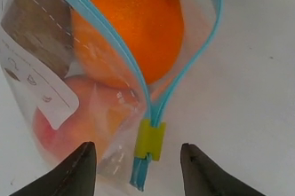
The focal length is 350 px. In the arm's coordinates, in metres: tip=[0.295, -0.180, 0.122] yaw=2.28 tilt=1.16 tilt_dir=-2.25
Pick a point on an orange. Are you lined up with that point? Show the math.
Orange: at (127, 27)
Going straight down, the gripper lands at: (204, 173)
Gap right in the image ≈ -0.019 m
Gap up in the image ≈ 0.075 m
Image right, in the arm's axes = (cos(yaw), sin(yaw)) = (cos(2.28), sin(2.28)) = (-0.651, 0.759)
Image up, in the arm's axes = (-sin(yaw), cos(yaw)) = (-0.759, -0.651)
Move = gap right × image right + gap up × image up = -0.019 × (-0.651, 0.759) + 0.075 × (-0.759, -0.651) = (-0.045, -0.063) m
Goal = tip + move = (0.295, -0.180) + (-0.045, -0.063) = (0.250, -0.243) m
Distance to move = √((-0.045)² + (-0.063)²) = 0.077 m
Lined up (within 0.02 m)? 0.077 ≥ 0.02, so no
